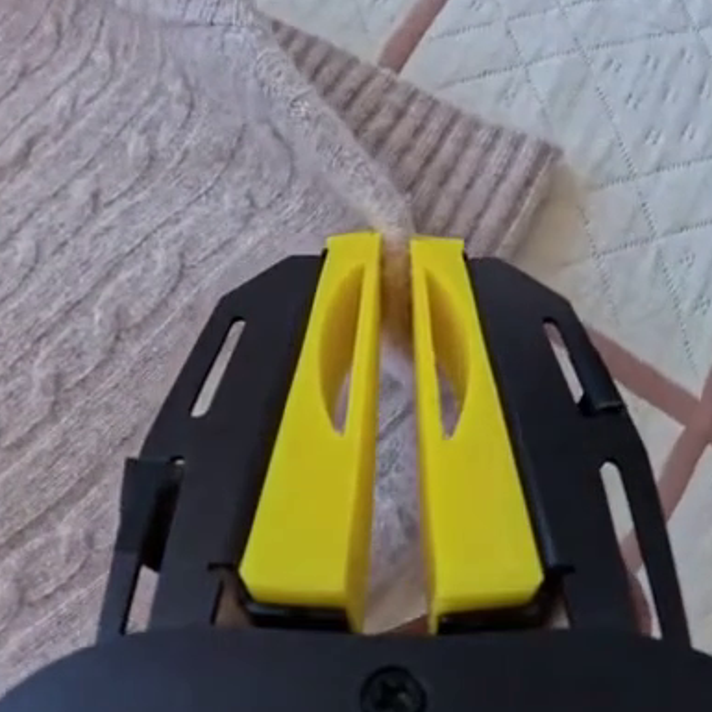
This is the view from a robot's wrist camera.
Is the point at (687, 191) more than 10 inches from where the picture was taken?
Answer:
no
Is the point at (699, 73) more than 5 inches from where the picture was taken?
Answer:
yes
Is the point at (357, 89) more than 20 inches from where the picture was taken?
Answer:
no
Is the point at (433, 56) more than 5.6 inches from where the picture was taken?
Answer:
yes
